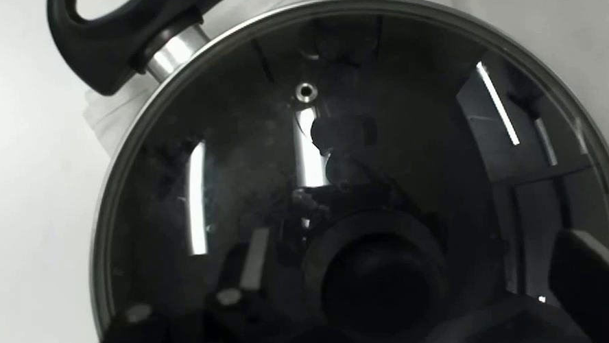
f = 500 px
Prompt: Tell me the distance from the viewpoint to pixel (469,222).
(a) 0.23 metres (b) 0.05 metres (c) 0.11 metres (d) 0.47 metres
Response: a

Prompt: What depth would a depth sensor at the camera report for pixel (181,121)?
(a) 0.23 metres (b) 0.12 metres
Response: a

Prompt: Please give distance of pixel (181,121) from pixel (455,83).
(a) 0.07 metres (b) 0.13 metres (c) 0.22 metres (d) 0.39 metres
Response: b

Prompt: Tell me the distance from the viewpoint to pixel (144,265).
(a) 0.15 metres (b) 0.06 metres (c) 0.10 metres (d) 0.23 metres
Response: d

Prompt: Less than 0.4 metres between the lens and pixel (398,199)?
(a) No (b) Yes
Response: b

